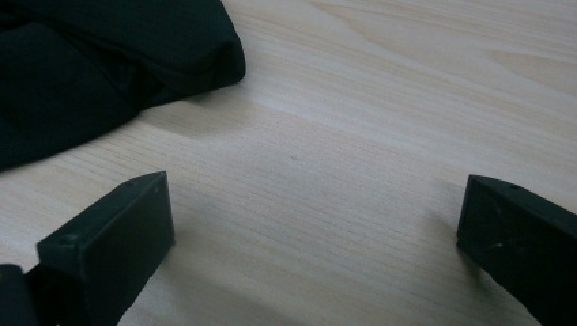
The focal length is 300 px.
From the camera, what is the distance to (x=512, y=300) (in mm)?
90

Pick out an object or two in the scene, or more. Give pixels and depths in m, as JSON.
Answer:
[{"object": "cloth", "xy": [102, 61], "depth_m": 0.117}]

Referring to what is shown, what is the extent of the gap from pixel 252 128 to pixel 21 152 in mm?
87

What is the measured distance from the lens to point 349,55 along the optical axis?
13.7 cm

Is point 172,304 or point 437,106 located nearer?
point 172,304

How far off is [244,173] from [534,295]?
0.288 feet

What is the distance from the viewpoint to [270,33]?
144 mm

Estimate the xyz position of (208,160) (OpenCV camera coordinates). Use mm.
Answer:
(-30, -1, 113)

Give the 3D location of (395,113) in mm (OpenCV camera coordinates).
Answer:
(45, -20, 123)

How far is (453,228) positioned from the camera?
10.1 centimetres

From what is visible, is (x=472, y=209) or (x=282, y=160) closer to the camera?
(x=472, y=209)

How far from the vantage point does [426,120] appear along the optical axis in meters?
0.121

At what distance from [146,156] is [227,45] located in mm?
53

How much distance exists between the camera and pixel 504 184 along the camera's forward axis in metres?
0.075

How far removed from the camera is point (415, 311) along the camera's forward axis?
89 mm

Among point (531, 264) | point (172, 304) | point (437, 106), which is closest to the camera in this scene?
point (531, 264)

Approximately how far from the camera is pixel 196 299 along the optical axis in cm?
9.1

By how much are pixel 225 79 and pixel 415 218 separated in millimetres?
90
